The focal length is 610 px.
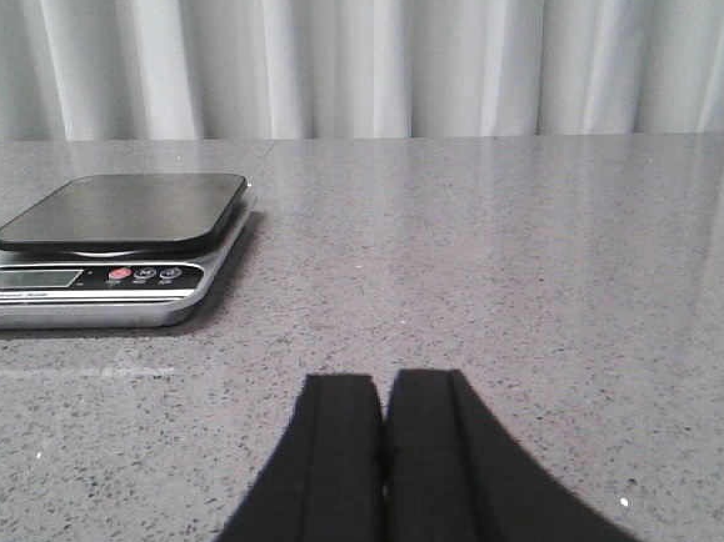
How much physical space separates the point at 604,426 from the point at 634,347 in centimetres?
7.3

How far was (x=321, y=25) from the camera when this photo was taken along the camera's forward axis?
741 mm

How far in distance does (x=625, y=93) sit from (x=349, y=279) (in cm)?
53.2

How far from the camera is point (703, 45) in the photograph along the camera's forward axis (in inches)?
28.59

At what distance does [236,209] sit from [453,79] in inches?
16.32

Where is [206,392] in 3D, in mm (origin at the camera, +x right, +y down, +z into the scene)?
(-72, 57, 291)

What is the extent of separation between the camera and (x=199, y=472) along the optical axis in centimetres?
24.5

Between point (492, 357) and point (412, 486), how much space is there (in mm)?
238

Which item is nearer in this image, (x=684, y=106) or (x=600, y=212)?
(x=600, y=212)

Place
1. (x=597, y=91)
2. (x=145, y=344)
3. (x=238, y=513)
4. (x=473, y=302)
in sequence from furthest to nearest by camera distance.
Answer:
1. (x=597, y=91)
2. (x=473, y=302)
3. (x=145, y=344)
4. (x=238, y=513)

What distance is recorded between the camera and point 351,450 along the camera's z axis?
88 mm

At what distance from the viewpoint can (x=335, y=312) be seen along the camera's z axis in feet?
1.18

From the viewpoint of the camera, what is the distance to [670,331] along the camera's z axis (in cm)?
33.3

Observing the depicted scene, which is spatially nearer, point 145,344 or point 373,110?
point 145,344

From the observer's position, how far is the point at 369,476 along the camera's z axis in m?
0.08

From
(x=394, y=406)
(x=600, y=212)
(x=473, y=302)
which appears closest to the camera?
(x=394, y=406)

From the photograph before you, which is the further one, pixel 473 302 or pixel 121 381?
pixel 473 302

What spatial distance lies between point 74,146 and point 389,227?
1.563 feet

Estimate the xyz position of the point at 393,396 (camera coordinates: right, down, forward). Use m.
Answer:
(0.005, 0.021, 0.105)

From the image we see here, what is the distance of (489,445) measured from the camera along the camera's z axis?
0.09 meters

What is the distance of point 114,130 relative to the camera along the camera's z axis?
80.6 centimetres

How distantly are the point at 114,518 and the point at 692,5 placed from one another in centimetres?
78.7

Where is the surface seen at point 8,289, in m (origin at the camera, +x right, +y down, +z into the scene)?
(-0.196, 0.010, 0.348)
